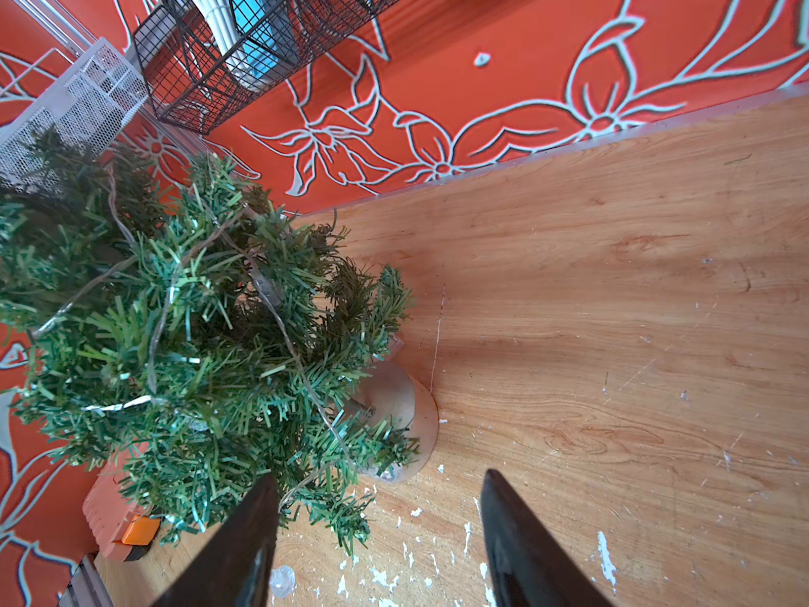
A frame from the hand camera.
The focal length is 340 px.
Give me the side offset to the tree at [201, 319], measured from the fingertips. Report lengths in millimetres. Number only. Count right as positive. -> -92
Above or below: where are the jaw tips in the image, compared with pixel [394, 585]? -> above
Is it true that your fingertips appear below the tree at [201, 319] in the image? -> yes
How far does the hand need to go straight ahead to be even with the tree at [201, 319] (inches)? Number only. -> 3.4
